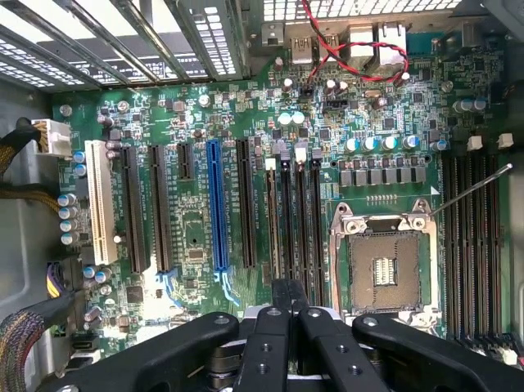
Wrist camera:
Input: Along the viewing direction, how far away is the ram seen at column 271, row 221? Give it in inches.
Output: 9.1 in.
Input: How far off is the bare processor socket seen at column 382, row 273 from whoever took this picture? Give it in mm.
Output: 232 mm.
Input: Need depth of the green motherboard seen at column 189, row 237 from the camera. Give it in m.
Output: 0.235 m.
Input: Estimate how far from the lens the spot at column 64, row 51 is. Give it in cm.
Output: 23.2 cm.
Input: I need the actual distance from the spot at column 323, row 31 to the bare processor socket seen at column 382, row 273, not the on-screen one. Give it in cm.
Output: 17.0 cm.
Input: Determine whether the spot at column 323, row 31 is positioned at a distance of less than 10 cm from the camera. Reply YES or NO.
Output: NO.
